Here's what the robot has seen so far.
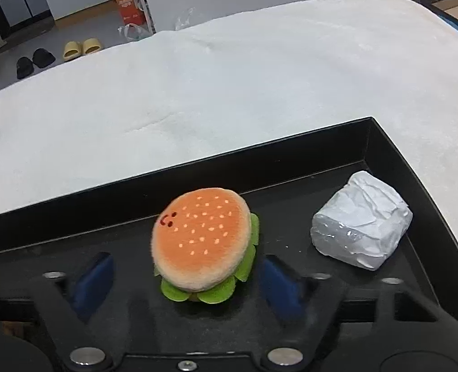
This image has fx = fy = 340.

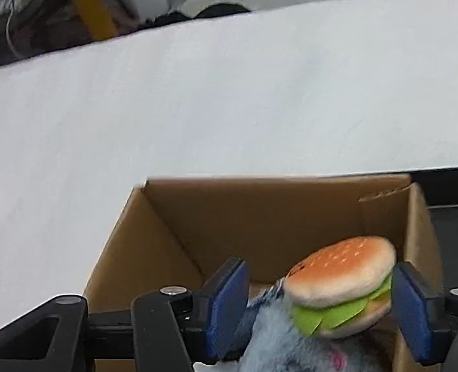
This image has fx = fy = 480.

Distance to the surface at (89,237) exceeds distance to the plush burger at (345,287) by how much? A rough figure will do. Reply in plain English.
Approximately 10 inches.

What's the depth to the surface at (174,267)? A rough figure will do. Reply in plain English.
Close to 12 inches.

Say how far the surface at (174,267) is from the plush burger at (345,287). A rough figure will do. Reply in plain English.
Around 6 inches.

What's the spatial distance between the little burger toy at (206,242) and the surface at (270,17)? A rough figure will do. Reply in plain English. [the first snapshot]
About 15 inches, straight-line.

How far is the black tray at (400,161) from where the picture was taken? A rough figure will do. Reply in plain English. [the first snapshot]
Its depth is about 6 inches.

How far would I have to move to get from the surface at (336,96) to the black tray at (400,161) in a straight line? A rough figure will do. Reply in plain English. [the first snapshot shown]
The distance is about 5 inches.

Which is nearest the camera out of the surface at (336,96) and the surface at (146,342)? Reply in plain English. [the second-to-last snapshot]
The surface at (146,342) is nearer.

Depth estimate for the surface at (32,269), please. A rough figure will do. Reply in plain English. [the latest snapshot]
Somewhere near 17 inches.

